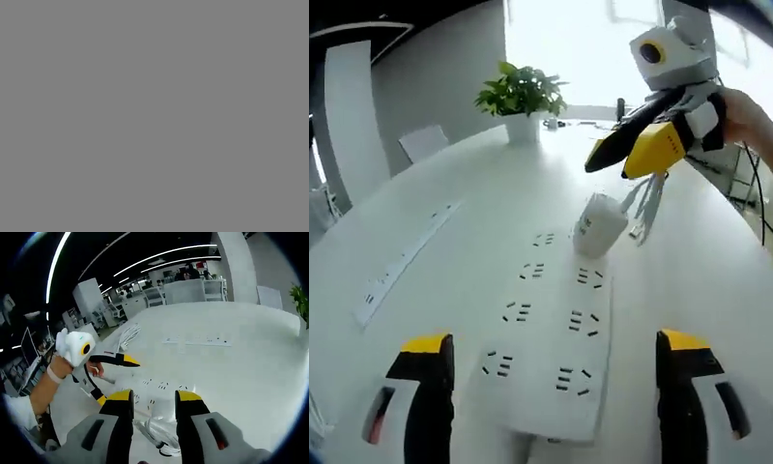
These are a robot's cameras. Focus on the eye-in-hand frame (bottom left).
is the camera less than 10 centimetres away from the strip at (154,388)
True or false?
False.

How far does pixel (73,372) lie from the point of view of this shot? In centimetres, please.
Approximately 14.8 centimetres.

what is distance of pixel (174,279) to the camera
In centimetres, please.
Approximately 390.1 centimetres.

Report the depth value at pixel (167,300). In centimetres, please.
Approximately 108.3 centimetres.

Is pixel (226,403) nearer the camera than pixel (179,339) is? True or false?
True.

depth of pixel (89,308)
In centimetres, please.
Approximately 368.9 centimetres.

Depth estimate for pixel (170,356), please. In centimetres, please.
Approximately 32.9 centimetres.

